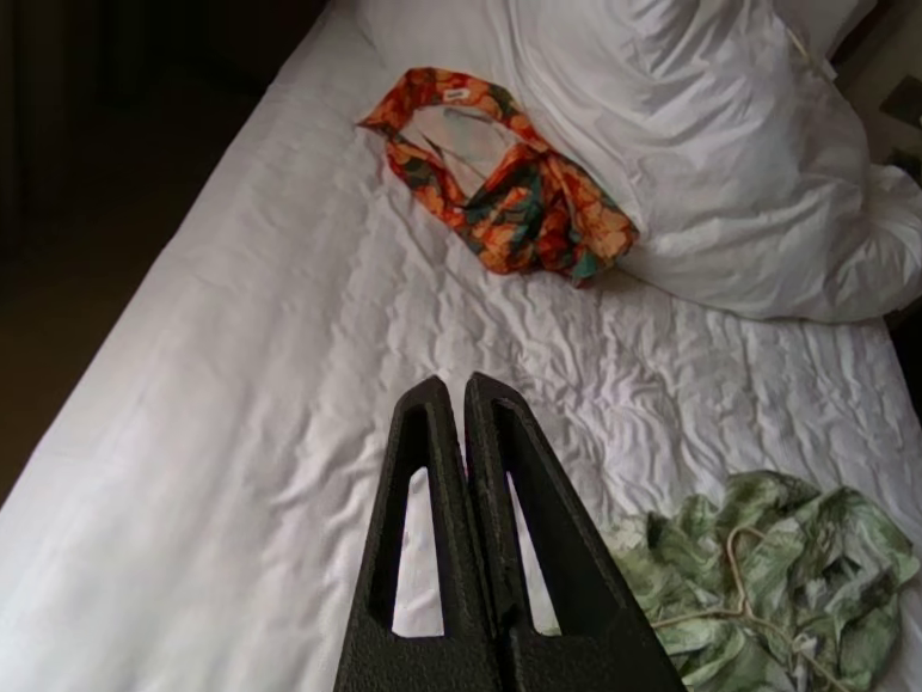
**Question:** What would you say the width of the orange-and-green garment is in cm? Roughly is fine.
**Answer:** Approx. 19 cm

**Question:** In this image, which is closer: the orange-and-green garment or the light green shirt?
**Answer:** The light green shirt

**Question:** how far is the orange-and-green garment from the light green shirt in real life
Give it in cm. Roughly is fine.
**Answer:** Approx. 66 cm

